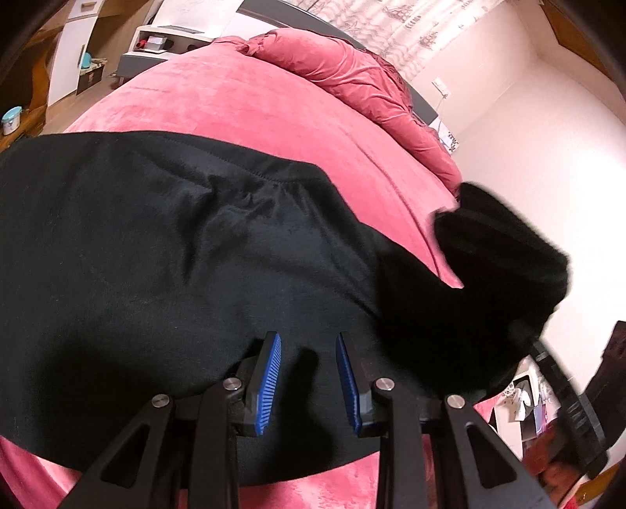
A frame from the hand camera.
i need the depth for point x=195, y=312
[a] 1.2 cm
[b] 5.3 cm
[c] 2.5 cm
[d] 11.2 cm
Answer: [d] 11.2 cm
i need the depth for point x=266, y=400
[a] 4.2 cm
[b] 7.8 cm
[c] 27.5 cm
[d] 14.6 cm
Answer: [b] 7.8 cm
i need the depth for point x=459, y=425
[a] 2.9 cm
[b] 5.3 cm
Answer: [b] 5.3 cm
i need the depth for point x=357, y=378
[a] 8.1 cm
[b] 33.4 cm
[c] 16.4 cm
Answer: [a] 8.1 cm
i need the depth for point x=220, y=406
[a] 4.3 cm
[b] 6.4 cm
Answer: [b] 6.4 cm
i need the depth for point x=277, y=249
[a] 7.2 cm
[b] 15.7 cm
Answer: [b] 15.7 cm
